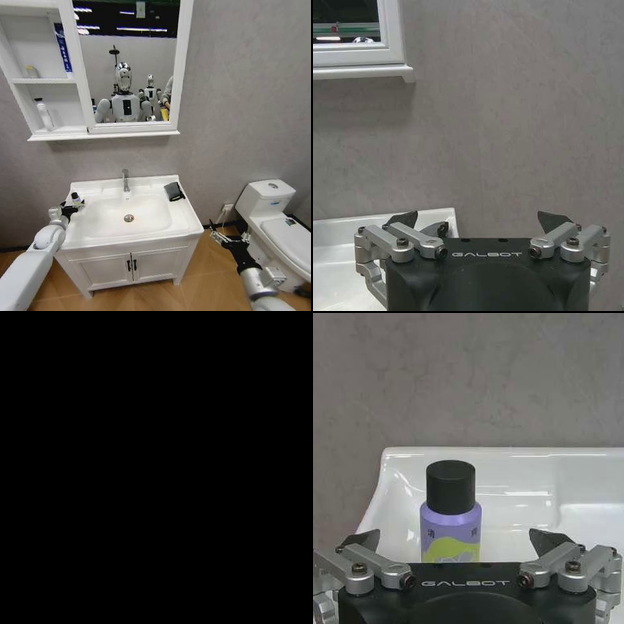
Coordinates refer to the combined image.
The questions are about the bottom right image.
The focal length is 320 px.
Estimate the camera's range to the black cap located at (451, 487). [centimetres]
I'd say 20.4cm.
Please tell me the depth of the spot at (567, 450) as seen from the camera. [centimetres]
Roughly 40.4cm from the viewpoint.
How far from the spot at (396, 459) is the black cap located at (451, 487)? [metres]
0.199m
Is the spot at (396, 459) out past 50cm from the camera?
no
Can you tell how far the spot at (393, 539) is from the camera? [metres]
0.306m from the camera.
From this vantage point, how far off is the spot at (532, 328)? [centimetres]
Roughly 36.1cm from the viewpoint.
